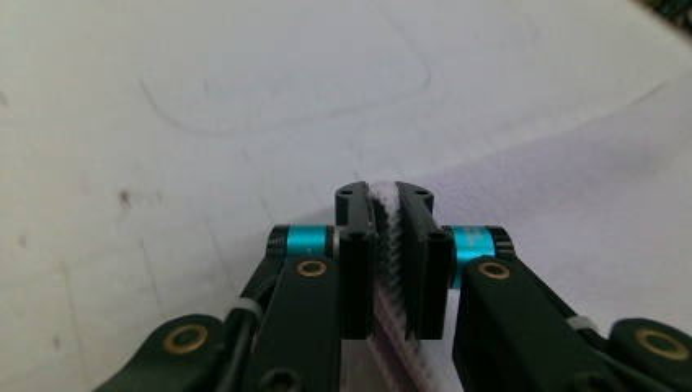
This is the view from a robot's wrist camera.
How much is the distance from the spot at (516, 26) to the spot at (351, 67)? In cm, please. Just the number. 16.3
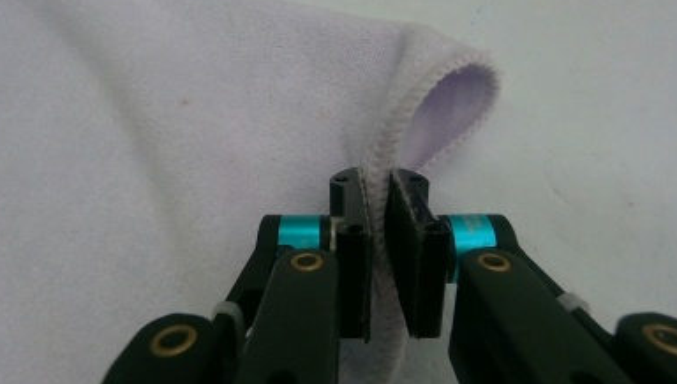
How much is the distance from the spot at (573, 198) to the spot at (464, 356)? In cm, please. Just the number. 6.5
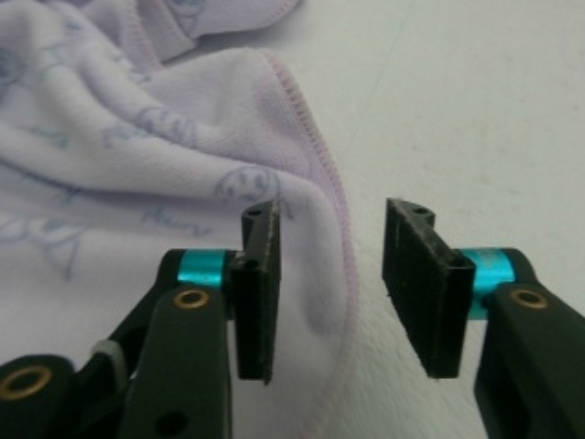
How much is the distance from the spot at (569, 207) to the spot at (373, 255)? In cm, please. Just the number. 8.6
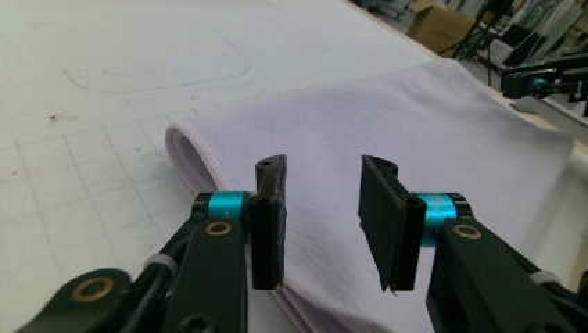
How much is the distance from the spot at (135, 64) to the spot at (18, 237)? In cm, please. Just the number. 15.5
